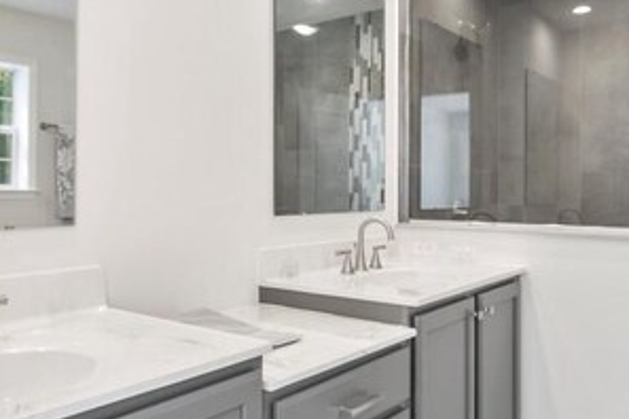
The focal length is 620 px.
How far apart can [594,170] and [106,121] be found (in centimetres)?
205

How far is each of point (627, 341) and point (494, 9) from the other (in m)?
1.59

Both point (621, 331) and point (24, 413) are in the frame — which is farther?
point (621, 331)

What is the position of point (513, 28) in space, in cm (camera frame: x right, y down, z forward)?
(93, -86, 299)

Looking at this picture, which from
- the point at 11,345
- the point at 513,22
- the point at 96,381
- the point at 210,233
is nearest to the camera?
the point at 96,381

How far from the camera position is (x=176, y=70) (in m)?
1.82

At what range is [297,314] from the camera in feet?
6.56

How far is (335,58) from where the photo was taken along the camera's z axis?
2.50 m

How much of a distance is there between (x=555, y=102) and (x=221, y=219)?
1.72 meters

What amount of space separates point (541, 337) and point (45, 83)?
6.91ft

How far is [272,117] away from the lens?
2.19 m

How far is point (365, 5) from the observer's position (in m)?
2.70

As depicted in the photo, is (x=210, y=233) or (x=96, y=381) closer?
(x=96, y=381)

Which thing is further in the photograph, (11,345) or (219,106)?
(219,106)

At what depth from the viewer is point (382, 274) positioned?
2.57 meters

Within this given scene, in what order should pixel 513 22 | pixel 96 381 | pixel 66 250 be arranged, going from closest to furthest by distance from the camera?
pixel 96 381 → pixel 66 250 → pixel 513 22

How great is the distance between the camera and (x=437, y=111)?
9.88 ft

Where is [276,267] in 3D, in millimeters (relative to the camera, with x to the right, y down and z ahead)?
(-143, 203, 2204)

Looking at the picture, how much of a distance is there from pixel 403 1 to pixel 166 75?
1.57m

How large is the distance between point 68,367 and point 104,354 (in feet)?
0.29

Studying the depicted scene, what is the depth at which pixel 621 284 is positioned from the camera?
2451 millimetres

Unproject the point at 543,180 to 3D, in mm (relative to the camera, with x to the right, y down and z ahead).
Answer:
(1008, -133, 2851)

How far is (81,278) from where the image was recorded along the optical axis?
1.55 meters
